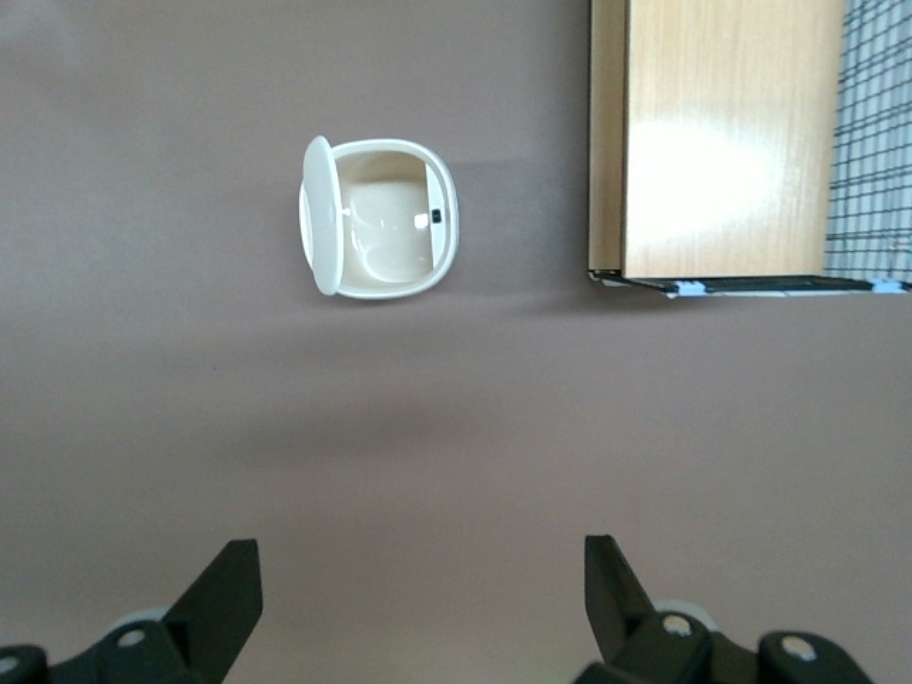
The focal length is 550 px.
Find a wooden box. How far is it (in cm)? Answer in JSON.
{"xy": [721, 138], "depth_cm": 41.1}
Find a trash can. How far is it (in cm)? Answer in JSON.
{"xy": [376, 217], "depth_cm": 58.3}
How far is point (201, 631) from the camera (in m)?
0.107
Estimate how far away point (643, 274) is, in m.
0.429
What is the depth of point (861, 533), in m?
0.623
